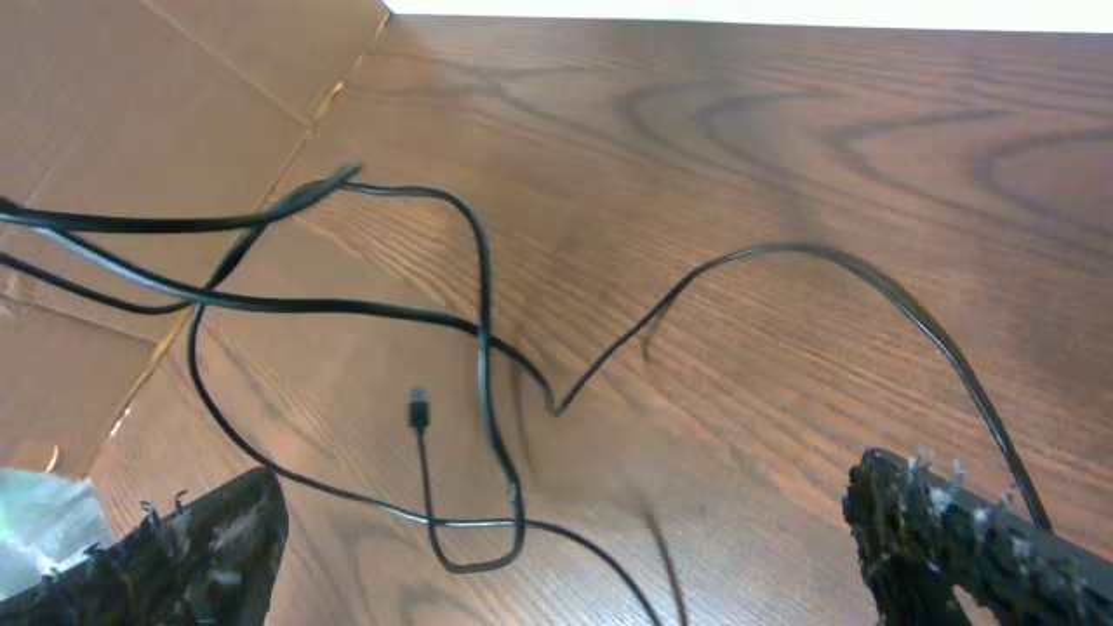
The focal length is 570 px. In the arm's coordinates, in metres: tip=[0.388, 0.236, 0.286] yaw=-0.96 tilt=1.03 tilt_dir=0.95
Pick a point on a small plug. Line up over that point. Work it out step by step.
Small plug: pixel (419, 397)
Where the gripper would land: (802, 596)
Offset right in the picture ≈ -0.297 m
Offset up in the picture ≈ 0.169 m
Picture right, in the arm's axes = (cos(yaw), sin(yaw)) = (cos(-0.96), sin(-0.96)) = (0.574, -0.819)
Picture up, in the arm's axes = (-sin(yaw), cos(yaw)) = (0.819, 0.574)
Move = offset right × picture right + offset up × picture up = -0.297 × (0.574, -0.819) + 0.169 × (0.819, 0.574) = (-0.032, 0.340) m
Target = tip + move = (0.388, 0.236) + (-0.032, 0.340) = (0.356, 0.576) m
Distance to move = √((-0.032)² + 0.340²) = 0.342 m
Lined up to begin with (within 0.02 m)? 0.342 ≥ 0.02, so no
